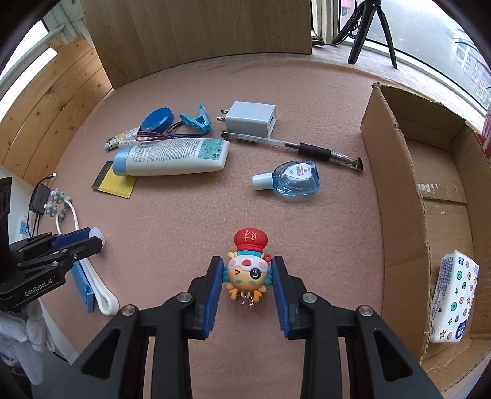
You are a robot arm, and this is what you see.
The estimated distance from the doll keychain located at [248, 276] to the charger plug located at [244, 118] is 13.7 cm.
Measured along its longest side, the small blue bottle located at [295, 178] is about 5.1 cm.
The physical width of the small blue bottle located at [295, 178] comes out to 2.6 cm.
